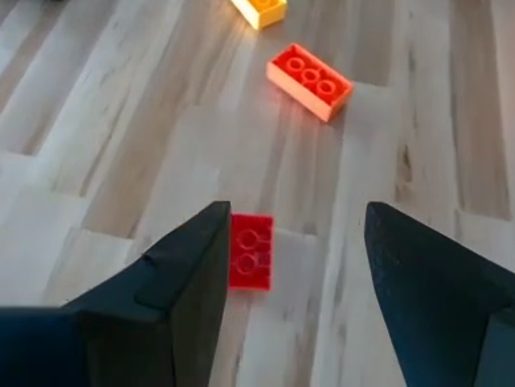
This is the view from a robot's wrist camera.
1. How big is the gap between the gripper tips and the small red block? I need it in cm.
17.8 cm
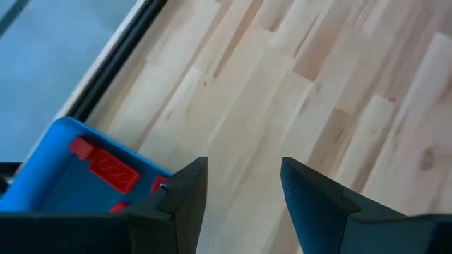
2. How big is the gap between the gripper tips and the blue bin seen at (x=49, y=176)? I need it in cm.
33.0 cm
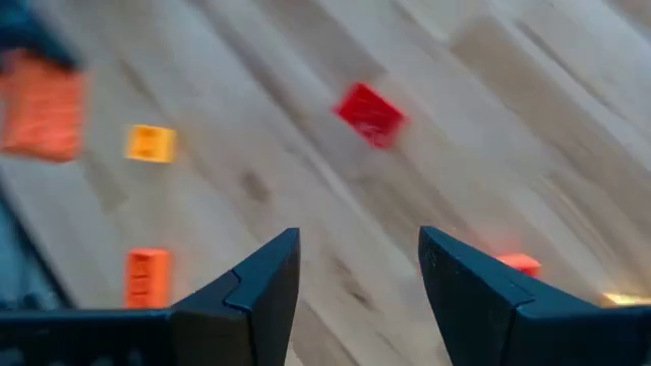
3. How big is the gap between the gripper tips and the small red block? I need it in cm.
16.0 cm
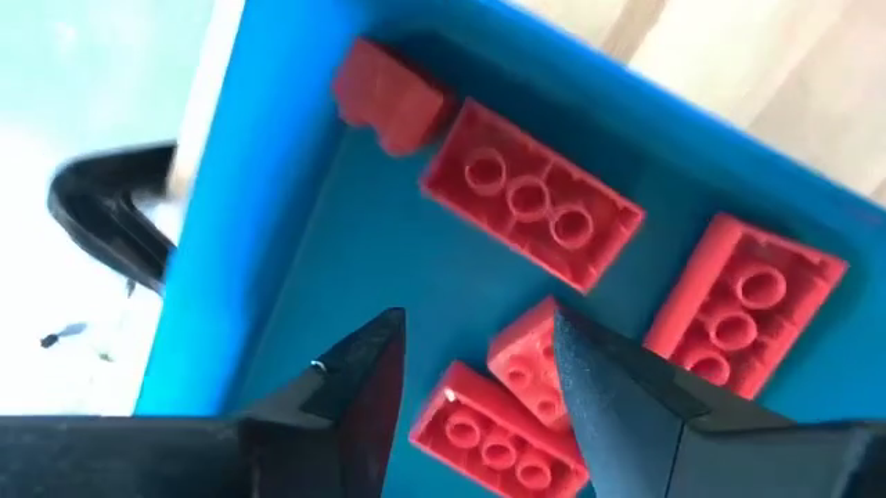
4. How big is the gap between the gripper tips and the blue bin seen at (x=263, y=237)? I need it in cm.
9.9 cm
